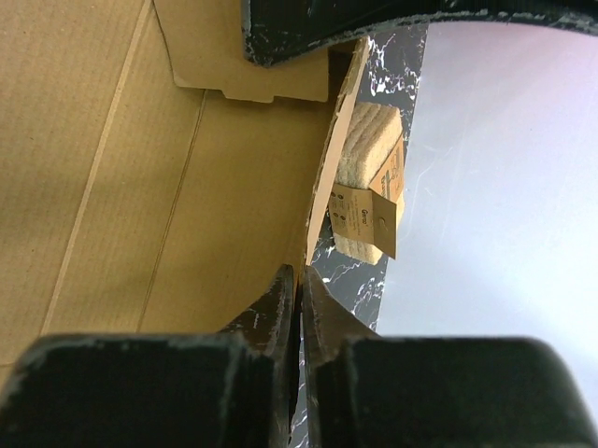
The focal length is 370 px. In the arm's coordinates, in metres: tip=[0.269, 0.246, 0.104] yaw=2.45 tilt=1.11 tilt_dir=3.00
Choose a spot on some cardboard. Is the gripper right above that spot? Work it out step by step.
Cardboard: pixel (159, 200)
Spot straight below the gripper: (167, 238)
Error right in the picture ≈ 0.002 m
Error up in the picture ≈ 0.019 m
Picture right, in the arm's axes = (cos(yaw), sin(yaw)) = (cos(2.45), sin(2.45)) = (-0.770, 0.638)
Picture up, in the arm's axes = (-sin(yaw), cos(yaw)) = (-0.638, -0.770)
Move = error right * picture right + error up * picture up = 0.002 * (-0.770, 0.638) + 0.019 * (-0.638, -0.770) = (-0.014, -0.013) m
Goal = tip + move = (0.269, 0.246) + (-0.014, -0.013) = (0.255, 0.233) m
Length of the move = sqrt((-0.014)^2 + (-0.013)^2) = 0.019 m
Lined up (within 0.02 m)? 0.019 < 0.02, so yes
